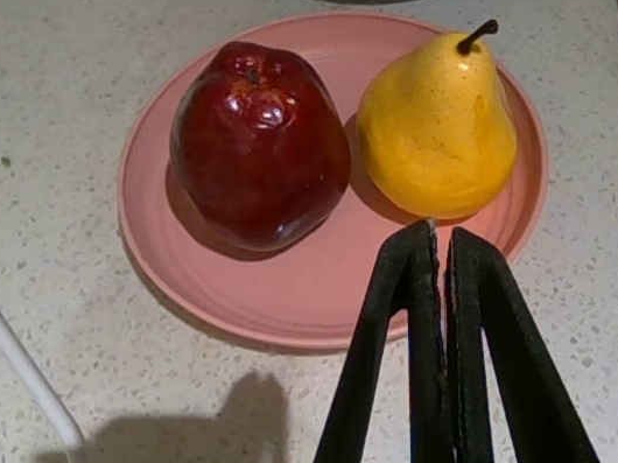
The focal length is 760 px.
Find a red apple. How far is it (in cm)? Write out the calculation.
Position in the image: (259, 152)
Edges: (207, 67), (314, 227)
Size in pixels = sqrt((314 - 207)^2 + (227 - 67)^2) = 192 px
Actual size ≈ 7.6 cm
Distance = focal length * actual size / size in pixels = 760 * 7.6 / 192 = 30.1 cm
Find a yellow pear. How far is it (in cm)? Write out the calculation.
Position in the image: (435, 117)
Edges: (422, 46), (450, 217)
Size in pixels = sqrt((450 - 422)^2 + (217 - 46)^2) = 173 px
Actual size ≈ 7.2 cm
Distance = focal length * actual size / size in pixels = 760 * 7.2 / 173 = 31.6 cm
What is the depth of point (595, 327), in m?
0.32
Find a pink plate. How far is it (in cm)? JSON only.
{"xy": [280, 301], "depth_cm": 32.6}
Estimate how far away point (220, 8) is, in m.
0.44
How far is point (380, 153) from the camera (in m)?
0.32
